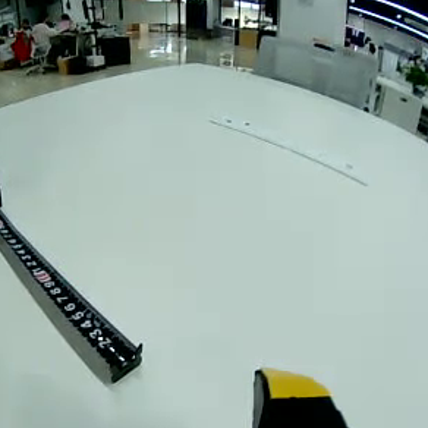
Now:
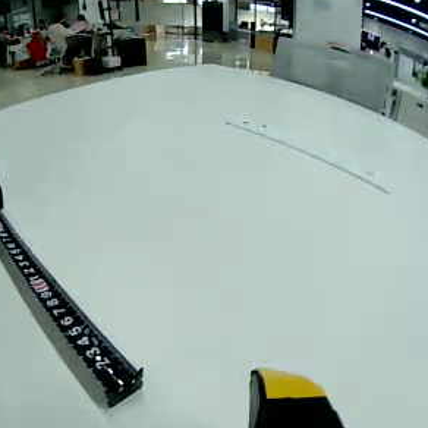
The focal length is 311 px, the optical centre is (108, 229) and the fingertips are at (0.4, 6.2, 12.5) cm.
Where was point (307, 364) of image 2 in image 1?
[307, 363]
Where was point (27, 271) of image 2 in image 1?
[29, 264]
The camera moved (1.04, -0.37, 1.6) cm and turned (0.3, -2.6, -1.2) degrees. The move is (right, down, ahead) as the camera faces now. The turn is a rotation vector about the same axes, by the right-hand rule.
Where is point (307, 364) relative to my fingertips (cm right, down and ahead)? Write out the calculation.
In image 1: (307, 363)
Lens distortion: too large to triangulate
Depth ≈ 15.7 cm
Right of the camera ≈ 12.9 cm
Down from the camera ≈ 8.7 cm
From the fingertips = (right, down, depth) - fingertips = (12.9, 8.7, 15.7) - (0.4, 6.2, 12.5) = (12.5, 2.5, 3.2) cm
Would the fingertips close on that exact spot? no
